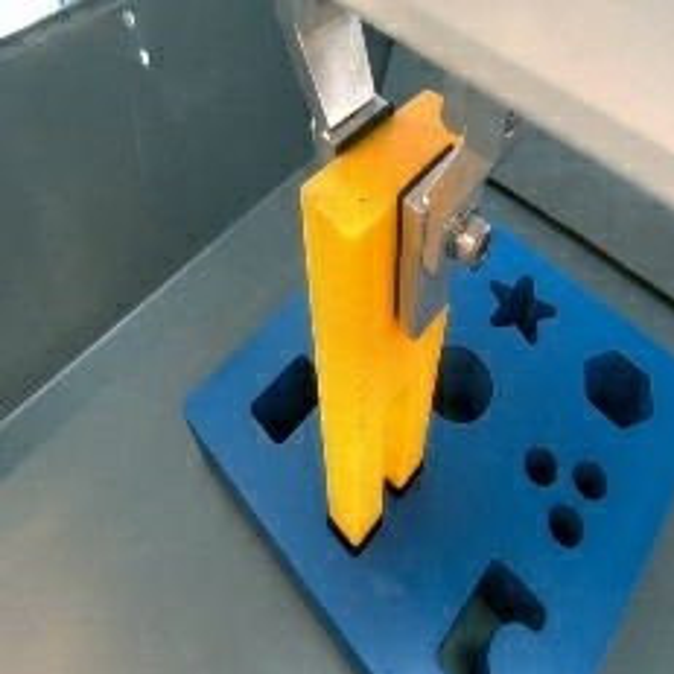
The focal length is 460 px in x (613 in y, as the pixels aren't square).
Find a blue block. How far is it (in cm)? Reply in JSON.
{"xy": [555, 465], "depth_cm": 25.1}
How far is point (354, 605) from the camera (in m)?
0.22
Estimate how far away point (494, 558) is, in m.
0.23
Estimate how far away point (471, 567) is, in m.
0.23
